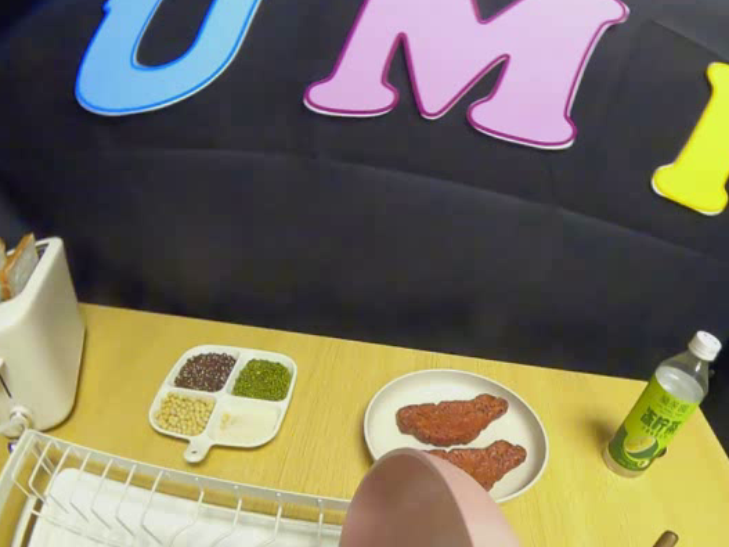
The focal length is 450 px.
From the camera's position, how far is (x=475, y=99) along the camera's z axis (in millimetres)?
525

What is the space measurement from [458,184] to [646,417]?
39.6 cm

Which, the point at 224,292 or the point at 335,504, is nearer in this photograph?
the point at 335,504

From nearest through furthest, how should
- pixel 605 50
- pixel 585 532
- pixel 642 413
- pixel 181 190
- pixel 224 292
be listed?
pixel 585 532 < pixel 642 413 < pixel 605 50 < pixel 181 190 < pixel 224 292

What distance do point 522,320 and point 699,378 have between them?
344 millimetres

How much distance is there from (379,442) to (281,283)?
315mm

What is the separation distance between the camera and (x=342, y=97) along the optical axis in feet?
1.748

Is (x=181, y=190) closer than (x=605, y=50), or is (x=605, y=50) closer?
(x=605, y=50)

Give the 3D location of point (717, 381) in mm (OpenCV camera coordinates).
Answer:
(727, 233, 709)

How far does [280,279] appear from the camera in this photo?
0.645 meters

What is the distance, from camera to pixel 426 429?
0.422 metres

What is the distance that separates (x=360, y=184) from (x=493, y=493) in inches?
17.41

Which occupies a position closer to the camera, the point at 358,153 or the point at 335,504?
the point at 335,504

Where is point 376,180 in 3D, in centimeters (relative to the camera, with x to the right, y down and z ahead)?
(0.9, -13.7, 57.9)

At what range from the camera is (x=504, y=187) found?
573 mm

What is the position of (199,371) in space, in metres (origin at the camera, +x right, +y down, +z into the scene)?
(-0.202, 0.115, 0.505)

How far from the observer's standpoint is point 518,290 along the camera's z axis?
63.7 cm

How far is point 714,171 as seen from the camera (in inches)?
20.88

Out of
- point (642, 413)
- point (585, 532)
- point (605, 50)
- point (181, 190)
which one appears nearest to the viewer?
point (585, 532)

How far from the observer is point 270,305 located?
66.3 cm

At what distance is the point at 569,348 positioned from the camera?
0.679 meters

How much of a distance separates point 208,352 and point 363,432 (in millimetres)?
235

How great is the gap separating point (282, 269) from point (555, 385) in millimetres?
414
